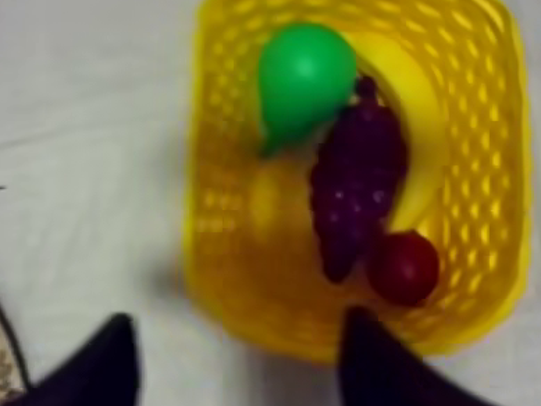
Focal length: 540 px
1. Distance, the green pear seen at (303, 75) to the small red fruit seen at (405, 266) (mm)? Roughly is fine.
129 millimetres
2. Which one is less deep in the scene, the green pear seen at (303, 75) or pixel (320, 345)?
pixel (320, 345)
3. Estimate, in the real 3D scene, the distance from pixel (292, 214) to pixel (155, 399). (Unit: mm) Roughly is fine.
161 millimetres
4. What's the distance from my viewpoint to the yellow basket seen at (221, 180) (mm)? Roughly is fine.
301 millimetres
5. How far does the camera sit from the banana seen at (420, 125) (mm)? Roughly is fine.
333 millimetres
